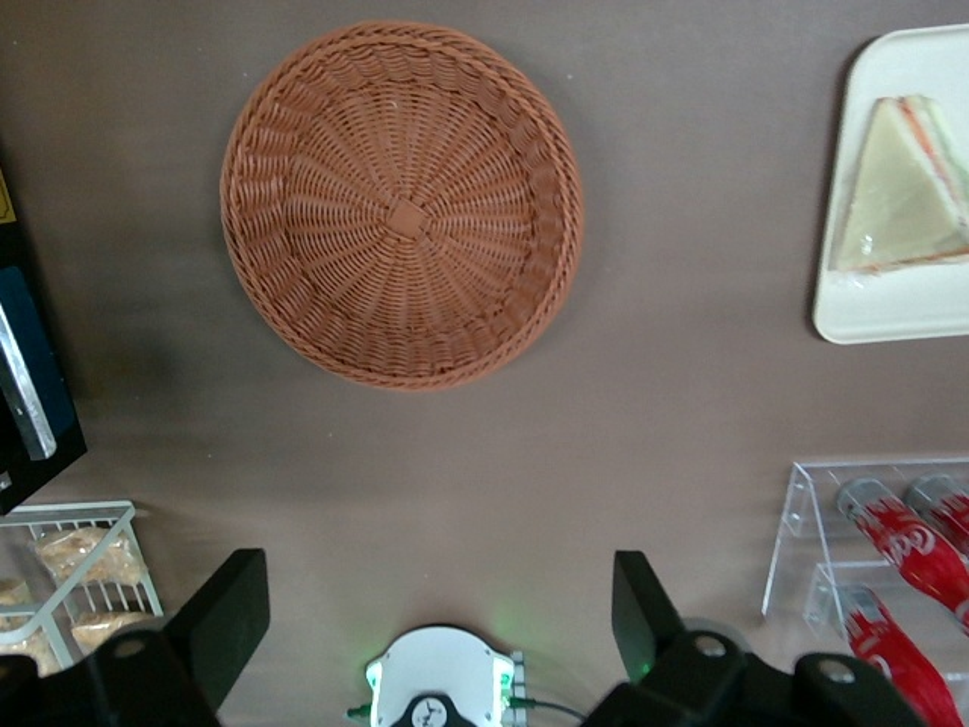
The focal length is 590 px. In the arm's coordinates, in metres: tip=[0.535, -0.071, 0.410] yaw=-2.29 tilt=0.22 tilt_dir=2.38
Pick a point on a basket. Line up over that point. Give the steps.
Basket: at (401, 196)
Spot straight below the gripper: (476, 264)
Error right in the picture ≈ -0.062 m
Error up in the picture ≈ 0.060 m
Picture right, in the arm's axes = (cos(yaw), sin(yaw)) = (cos(-2.29), sin(-2.29)) = (-0.659, -0.752)
Picture up, in the arm's axes = (-sin(yaw), cos(yaw)) = (0.752, -0.659)
Move = error right × picture right + error up × picture up = -0.062 × (-0.659, -0.752) + 0.060 × (0.752, -0.659) = (0.086, 0.007) m
New position = tip + move = (0.535, -0.071) + (0.086, 0.007) = (0.621, -0.064) m
Length of the move = √(0.086² + 0.007²) = 0.086 m
Lined up to begin with (within 0.02 m)? 0.086 ≥ 0.02, so no
